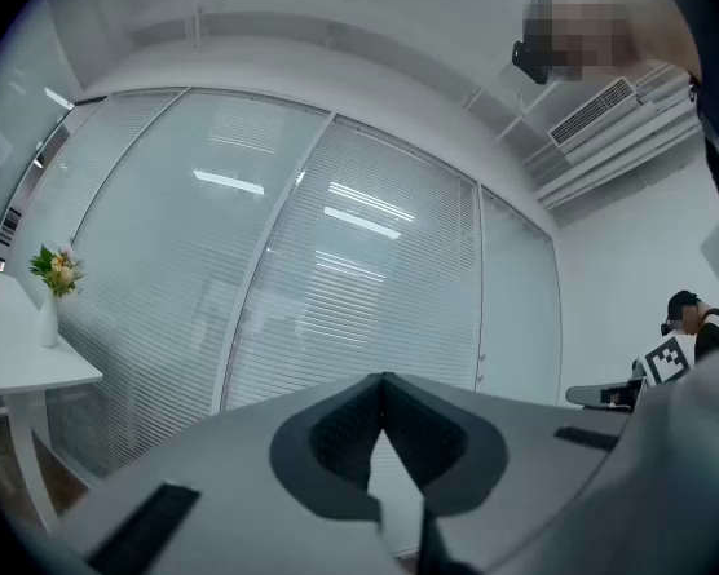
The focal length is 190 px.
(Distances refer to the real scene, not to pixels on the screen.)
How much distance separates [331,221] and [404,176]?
423mm

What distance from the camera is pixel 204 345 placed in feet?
1.619

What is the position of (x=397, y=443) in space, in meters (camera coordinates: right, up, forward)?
(0.019, -0.086, 0.090)

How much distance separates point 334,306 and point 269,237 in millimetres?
309

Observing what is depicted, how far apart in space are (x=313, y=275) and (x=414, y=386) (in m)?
0.565

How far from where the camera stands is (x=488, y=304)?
78.9cm

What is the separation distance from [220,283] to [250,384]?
313mm

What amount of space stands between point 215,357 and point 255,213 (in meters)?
0.465

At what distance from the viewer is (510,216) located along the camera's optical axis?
98.1 cm

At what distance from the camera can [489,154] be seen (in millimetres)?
1081

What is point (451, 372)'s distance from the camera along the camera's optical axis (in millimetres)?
680

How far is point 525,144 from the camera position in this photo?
1.240m

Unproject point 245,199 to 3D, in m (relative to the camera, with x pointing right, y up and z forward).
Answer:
(-0.397, 0.297, 0.592)

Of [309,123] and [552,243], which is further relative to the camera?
[552,243]

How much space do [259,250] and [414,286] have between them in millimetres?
548

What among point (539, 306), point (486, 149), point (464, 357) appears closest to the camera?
point (464, 357)

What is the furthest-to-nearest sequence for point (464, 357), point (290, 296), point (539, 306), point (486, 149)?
point (486, 149), point (539, 306), point (464, 357), point (290, 296)

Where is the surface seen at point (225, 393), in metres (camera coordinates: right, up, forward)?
(-0.405, -0.317, 0.493)

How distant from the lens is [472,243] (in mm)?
830

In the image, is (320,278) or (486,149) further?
(486,149)

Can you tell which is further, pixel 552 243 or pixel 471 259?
pixel 552 243

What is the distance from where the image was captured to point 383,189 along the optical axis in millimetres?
749

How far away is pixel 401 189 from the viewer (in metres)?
0.775
